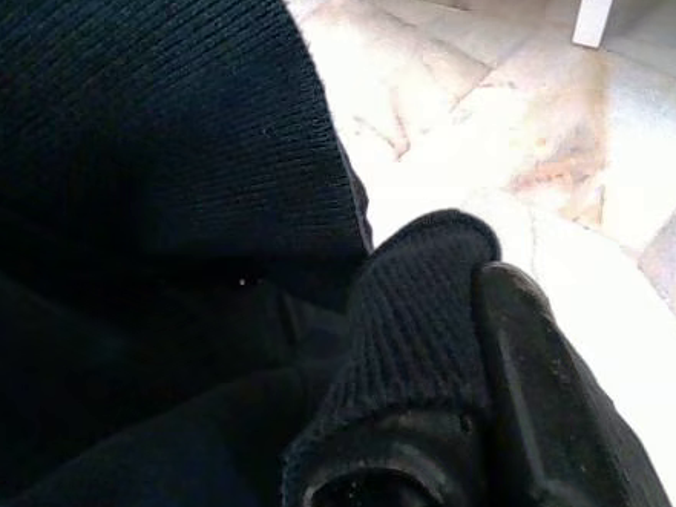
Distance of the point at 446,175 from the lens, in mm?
Measured from the camera, the point at 446,175 is 853 mm away.
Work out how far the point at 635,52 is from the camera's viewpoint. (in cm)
Relative to the camera, the point at 635,52 sits at a depth of 88.4 cm.
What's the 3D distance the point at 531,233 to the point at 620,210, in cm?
As the crow flies, the point at 531,233 to the point at 620,210 is 11.7 cm.
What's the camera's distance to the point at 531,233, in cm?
Looking through the camera, the point at 531,233 is about 78.9 cm away.
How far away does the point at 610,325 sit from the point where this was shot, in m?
The estimated depth of the point at 610,325 from the camera is 0.721 m.
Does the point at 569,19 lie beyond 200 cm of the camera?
no
